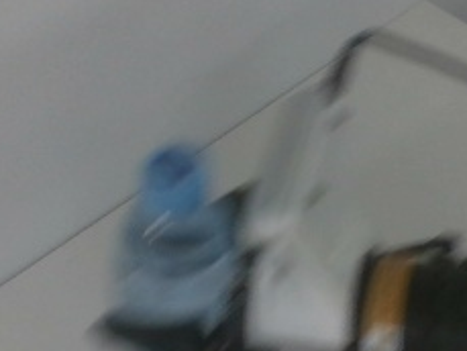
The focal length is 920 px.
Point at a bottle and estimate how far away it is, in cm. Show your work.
Position in the image: (178, 266)
Opposite edges: (171, 324), (186, 145)
Apparent span = √((186 - 171)² + (324 - 145)²) = 180 px
Physical span ≈ 8.9 cm
Depth = focal length · physical span / apparent span = 920 · 8.9 / 180 = 45.5 cm
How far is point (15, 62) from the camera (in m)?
0.544
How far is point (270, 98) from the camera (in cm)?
76.4
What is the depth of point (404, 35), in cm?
81.7
